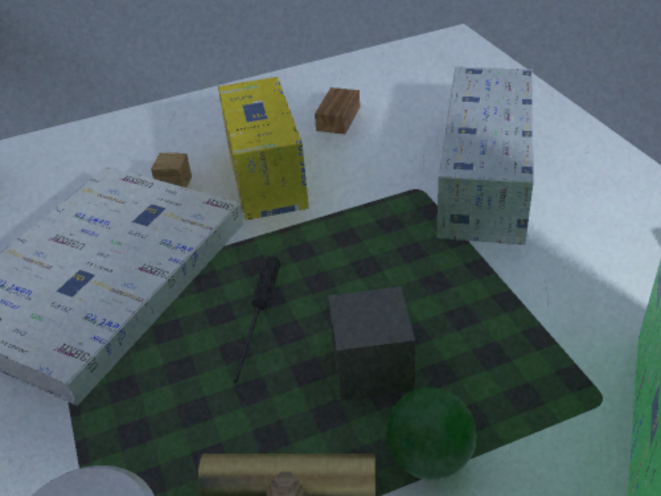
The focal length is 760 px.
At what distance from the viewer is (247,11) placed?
2.81 metres

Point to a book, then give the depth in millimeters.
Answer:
[85,282], 622 millimeters

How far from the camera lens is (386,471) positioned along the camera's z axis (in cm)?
50.0

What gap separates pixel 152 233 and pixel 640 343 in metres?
0.40

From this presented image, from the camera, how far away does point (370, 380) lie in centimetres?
53.5

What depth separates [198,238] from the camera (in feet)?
2.15

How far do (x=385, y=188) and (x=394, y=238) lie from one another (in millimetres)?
76

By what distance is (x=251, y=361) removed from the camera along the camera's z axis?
57.9cm

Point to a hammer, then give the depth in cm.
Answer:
(286, 491), 46.5 cm

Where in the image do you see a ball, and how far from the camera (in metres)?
(431, 434), 0.459 metres

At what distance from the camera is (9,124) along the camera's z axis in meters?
2.28

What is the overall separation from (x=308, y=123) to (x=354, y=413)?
39.3 cm

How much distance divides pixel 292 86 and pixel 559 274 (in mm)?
416

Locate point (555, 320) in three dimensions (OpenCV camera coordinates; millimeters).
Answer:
(174, 56, 591)

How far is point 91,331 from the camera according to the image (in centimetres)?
57.9

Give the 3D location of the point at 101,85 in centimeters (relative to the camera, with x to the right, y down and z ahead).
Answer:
(-73.7, -52.2, 244.0)

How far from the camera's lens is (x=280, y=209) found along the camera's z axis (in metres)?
0.71
